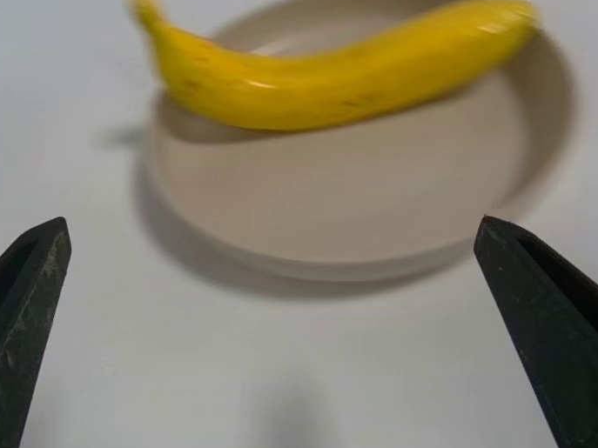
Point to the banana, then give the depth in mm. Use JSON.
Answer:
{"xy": [331, 69], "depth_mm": 293}

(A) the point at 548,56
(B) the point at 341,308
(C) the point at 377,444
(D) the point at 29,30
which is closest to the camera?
(C) the point at 377,444

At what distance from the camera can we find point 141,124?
0.351 m

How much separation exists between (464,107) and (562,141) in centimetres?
7.1

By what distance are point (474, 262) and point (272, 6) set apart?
0.649 ft

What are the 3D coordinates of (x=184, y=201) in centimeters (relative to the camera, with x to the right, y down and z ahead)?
(-6.0, -1.2, 28.8)

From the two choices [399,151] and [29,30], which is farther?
[29,30]

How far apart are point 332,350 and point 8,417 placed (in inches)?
6.78

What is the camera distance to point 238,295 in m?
0.262

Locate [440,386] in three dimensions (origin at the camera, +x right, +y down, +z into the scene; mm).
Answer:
(54, 63, 226)

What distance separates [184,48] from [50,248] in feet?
0.638

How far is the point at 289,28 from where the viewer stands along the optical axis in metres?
0.356

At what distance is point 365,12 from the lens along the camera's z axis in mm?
353

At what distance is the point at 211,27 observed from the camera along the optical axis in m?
0.408

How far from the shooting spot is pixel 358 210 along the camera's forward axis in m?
0.282

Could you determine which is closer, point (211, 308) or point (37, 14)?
point (211, 308)

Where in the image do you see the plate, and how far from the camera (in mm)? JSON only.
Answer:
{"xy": [365, 199], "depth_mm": 285}

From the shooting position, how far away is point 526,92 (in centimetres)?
30.1

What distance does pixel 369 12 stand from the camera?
0.353 m
